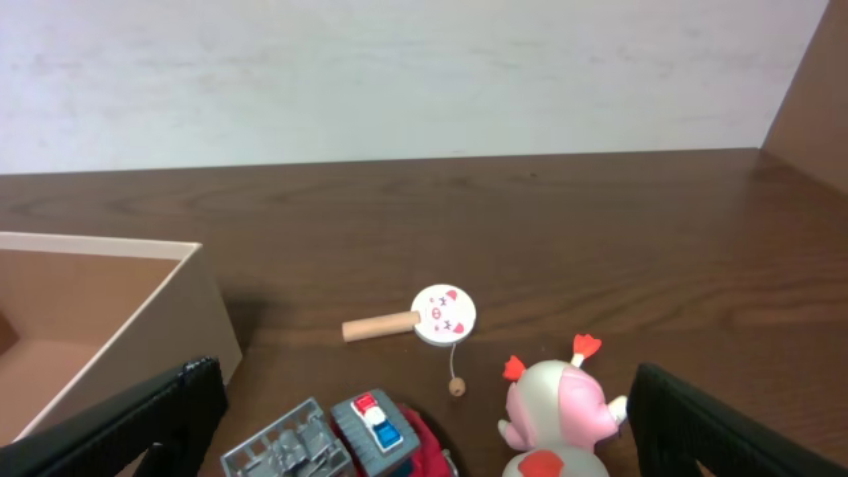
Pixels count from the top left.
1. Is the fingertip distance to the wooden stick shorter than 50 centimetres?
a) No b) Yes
b)
